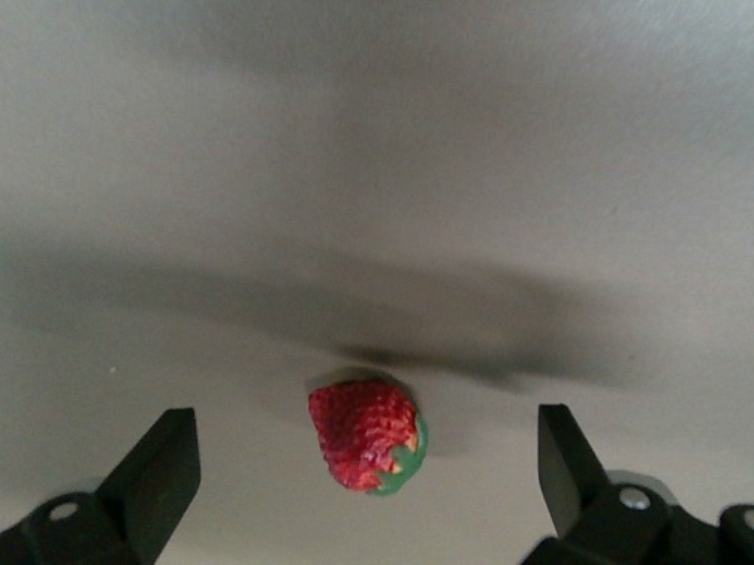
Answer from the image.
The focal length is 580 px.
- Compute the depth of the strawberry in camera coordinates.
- 164 mm.
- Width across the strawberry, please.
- 31 mm.
